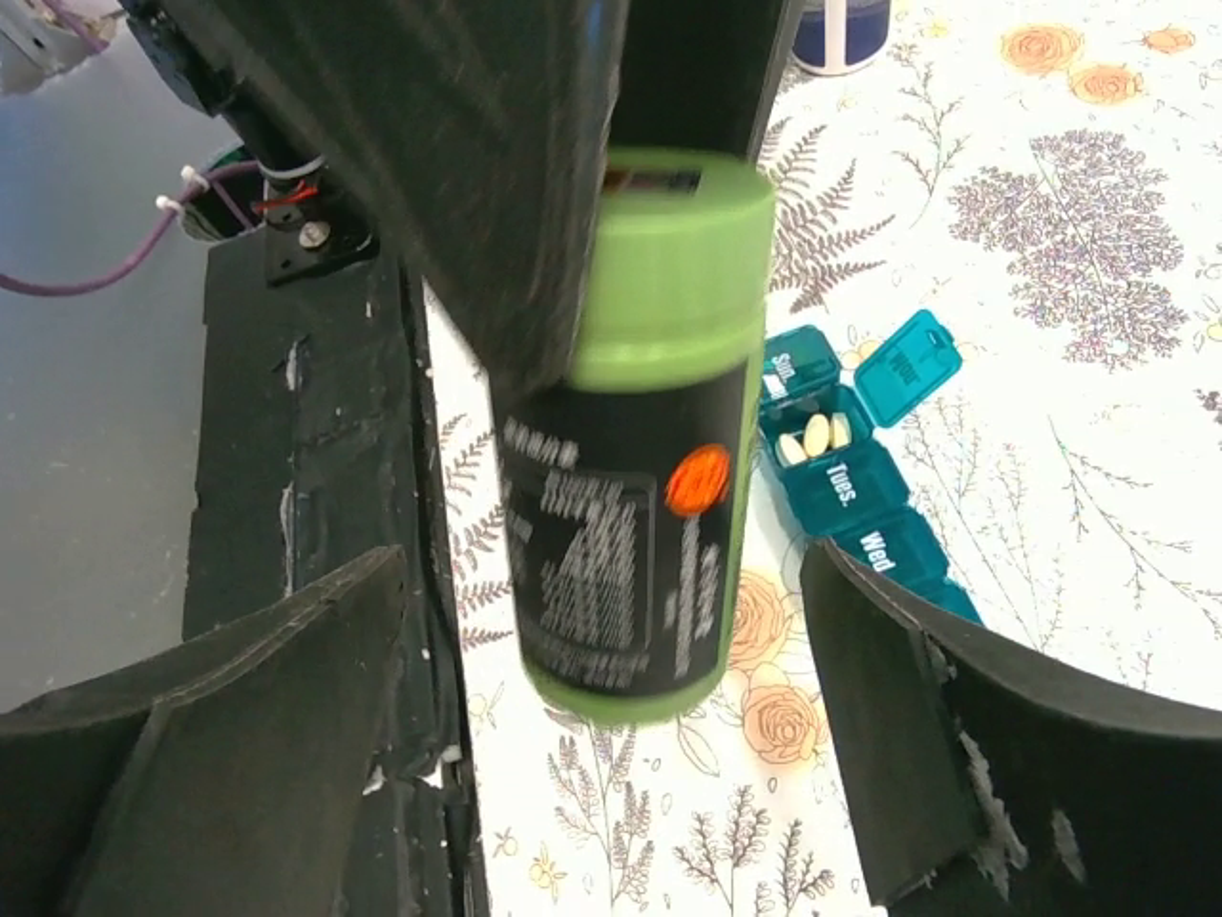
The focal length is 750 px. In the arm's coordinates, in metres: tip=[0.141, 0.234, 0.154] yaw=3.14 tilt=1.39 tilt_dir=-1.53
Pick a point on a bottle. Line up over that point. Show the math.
Bottle: pixel (625, 463)
Where the gripper would land: (604, 563)
Gap right in the image ~ 0.011 m
Gap up in the image ~ 0.003 m
Image right, in the arm's axes = (cos(yaw), sin(yaw)) = (cos(3.14), sin(3.14)) = (-1.000, 0.002)
Image up, in the arm's axes = (-sin(yaw), cos(yaw)) = (-0.002, -1.000)
Move = gap right * image right + gap up * image up = 0.011 * (-1.000, 0.002) + 0.003 * (-0.002, -1.000) = (-0.011, -0.003) m
Goal = tip + move = (0.141, 0.234) + (-0.011, -0.003) = (0.130, 0.231) m
Distance to move = sqrt((-0.011)**2 + (-0.003)**2) = 0.011 m
Lined up to begin with (within 0.02 m)? 0.011 < 0.02, so yes
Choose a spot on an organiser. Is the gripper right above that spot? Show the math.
Organiser: pixel (846, 495)
Where the gripper would land: (604, 563)
Gap right in the image ~ 0.059 m
Gap up in the image ~ 0.065 m
Image right, in the arm's axes = (cos(yaw), sin(yaw)) = (cos(3.14), sin(3.14)) = (-1.000, 0.002)
Image up, in the arm's axes = (-sin(yaw), cos(yaw)) = (-0.002, -1.000)
Move = gap right * image right + gap up * image up = 0.059 * (-1.000, 0.002) + 0.065 * (-0.002, -1.000) = (-0.059, -0.065) m
Goal = tip + move = (0.141, 0.234) + (-0.059, -0.065) = (0.082, 0.169) m
Distance to move = sqrt((-0.059)**2 + (-0.065)**2) = 0.088 m
Lined up (within 0.02 m)? 0.088 >= 0.02, so no
